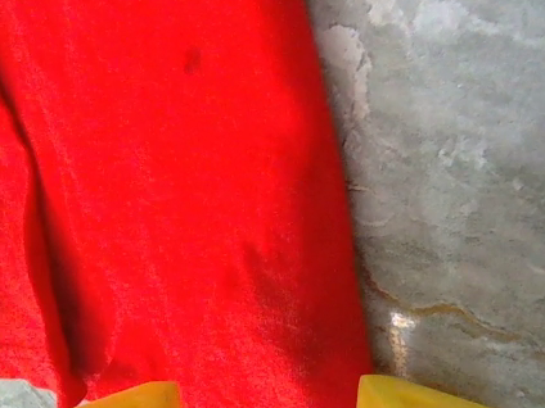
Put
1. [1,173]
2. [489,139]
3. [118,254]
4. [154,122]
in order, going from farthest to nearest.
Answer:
[1,173], [118,254], [154,122], [489,139]

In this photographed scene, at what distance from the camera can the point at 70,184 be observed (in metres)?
0.147

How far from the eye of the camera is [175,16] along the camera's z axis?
103 millimetres

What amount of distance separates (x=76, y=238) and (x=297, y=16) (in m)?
0.103

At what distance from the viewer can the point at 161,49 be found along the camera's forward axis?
108 mm

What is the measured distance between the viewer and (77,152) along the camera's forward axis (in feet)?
0.450

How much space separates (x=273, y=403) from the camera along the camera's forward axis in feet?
0.374

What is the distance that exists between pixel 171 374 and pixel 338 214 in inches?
2.92

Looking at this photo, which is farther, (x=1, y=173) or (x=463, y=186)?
(x=1, y=173)

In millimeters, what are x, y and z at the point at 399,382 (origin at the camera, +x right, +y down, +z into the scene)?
(22, 31, 86)

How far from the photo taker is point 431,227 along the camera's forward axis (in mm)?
87

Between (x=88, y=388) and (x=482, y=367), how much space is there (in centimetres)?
14.5

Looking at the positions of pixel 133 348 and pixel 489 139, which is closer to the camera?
pixel 489 139

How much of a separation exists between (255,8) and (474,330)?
0.226 ft

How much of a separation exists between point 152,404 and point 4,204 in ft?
0.449

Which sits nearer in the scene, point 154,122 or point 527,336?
point 527,336

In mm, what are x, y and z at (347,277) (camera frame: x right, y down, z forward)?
(15, 15, 99)

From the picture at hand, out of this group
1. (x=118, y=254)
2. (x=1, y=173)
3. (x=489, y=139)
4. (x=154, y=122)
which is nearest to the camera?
(x=489, y=139)

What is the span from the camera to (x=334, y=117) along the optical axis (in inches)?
3.69

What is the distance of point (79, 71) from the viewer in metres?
0.127

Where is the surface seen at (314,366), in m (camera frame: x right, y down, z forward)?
(0.009, 0.034, 0.105)

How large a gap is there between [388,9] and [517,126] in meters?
0.028

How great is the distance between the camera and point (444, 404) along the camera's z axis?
7.7 centimetres
